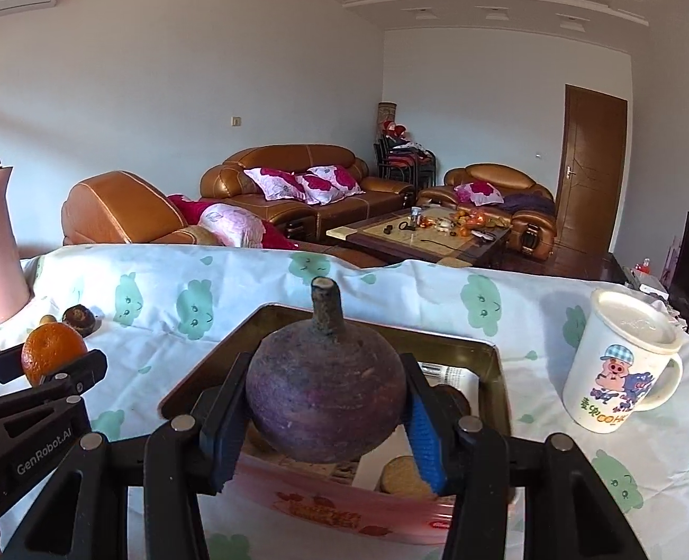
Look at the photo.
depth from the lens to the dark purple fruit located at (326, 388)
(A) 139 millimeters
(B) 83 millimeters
(B) 83 millimeters
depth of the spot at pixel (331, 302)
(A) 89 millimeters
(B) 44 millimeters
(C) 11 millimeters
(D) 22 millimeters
(A) 89 millimeters
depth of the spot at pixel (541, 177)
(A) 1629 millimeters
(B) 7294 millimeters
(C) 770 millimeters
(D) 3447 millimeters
(D) 3447 millimeters
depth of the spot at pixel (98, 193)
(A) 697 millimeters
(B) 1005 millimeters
(B) 1005 millimeters
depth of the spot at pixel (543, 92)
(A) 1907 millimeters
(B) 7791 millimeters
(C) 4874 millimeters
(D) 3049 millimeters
(D) 3049 millimeters
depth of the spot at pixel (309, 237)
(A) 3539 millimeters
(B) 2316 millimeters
(B) 2316 millimeters
